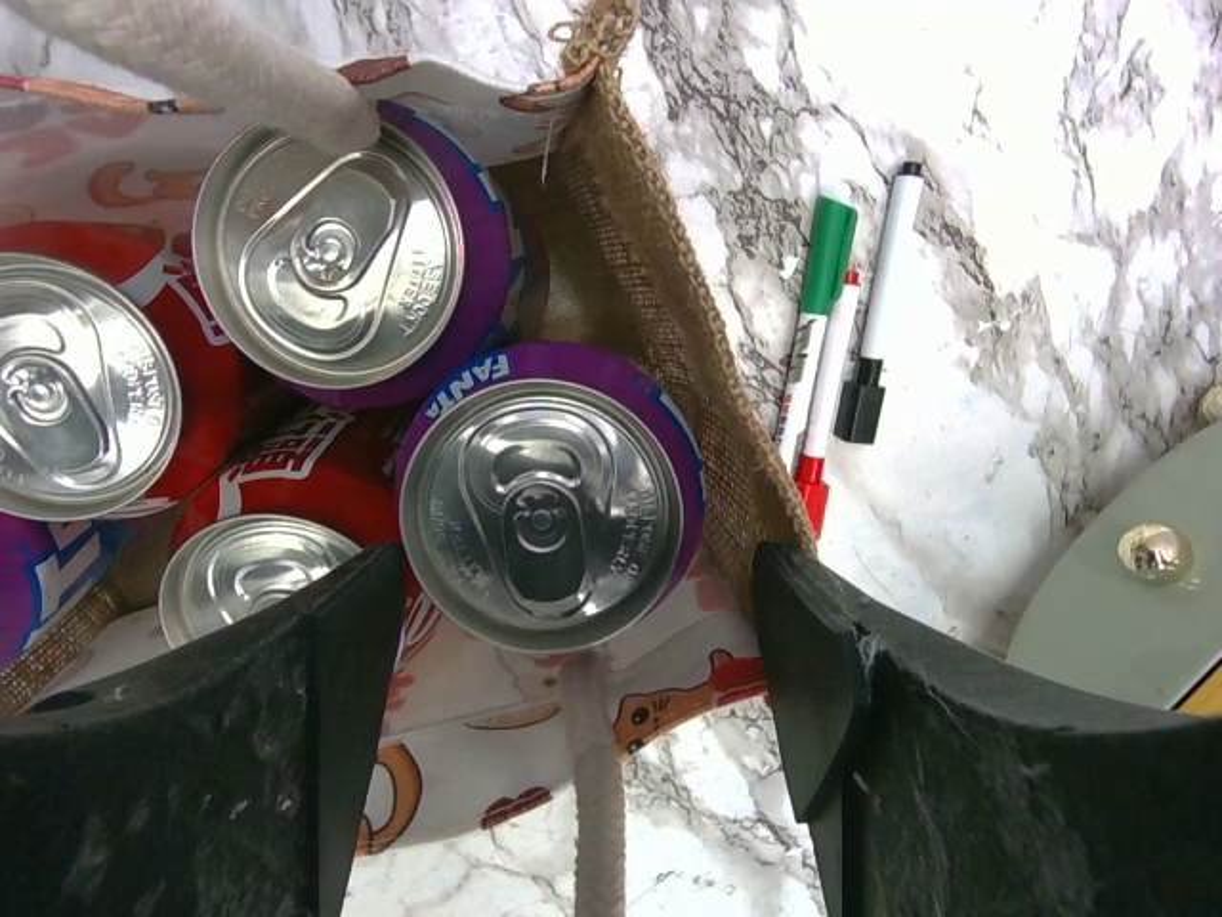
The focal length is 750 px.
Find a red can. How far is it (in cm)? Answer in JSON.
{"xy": [231, 400], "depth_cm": 16.6}
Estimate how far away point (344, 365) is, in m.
0.155
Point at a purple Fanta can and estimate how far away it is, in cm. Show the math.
Pixel: (554, 478)
Edge pixels: (543, 345), (559, 652)
Size in the image = sqrt((559 - 543)**2 + (652 - 345)**2) = 307 px
True size ~ 6.0 cm
Depth = focal length * true size / size in the image = 750 * 6.0 / 307 = 14.7 cm
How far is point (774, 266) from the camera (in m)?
0.278
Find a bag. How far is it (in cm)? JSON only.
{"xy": [434, 726], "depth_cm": 17.9}
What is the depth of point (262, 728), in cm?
8.4
